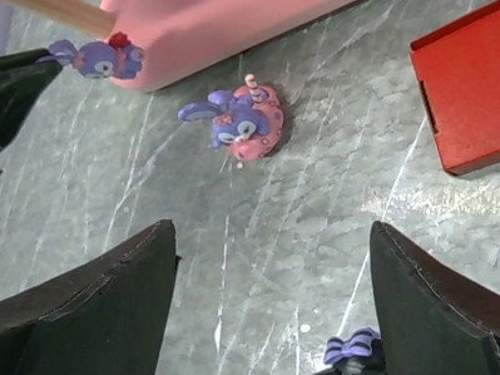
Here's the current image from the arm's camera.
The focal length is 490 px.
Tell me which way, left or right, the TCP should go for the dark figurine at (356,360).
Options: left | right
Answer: right
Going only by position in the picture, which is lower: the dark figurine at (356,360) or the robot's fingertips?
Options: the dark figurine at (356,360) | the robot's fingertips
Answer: the dark figurine at (356,360)
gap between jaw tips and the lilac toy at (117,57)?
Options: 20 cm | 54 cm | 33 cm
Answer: 33 cm
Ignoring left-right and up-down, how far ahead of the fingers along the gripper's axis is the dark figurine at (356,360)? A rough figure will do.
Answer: 1 cm.
